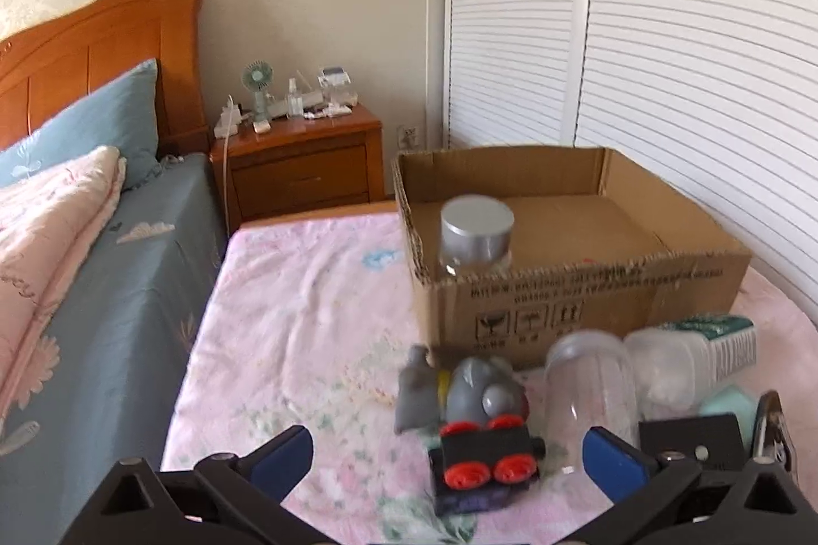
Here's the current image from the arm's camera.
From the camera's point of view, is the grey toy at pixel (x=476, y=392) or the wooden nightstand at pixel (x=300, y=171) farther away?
The wooden nightstand is the farther one.
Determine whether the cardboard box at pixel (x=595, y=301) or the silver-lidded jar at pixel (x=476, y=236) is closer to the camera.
The silver-lidded jar is closer to the camera.
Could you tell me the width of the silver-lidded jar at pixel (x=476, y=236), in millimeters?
Just about 36 millimeters.
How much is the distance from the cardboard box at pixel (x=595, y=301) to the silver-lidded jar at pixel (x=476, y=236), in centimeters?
Straight line: 9.0 centimeters.
